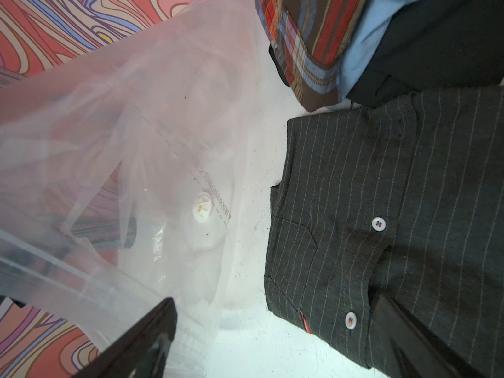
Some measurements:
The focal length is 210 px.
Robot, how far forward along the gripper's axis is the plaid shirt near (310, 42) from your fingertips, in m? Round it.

0.14 metres

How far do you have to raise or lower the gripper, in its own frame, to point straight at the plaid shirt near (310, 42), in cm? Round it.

11 centimetres up

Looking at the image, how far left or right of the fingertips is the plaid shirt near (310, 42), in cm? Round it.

2 centimetres right

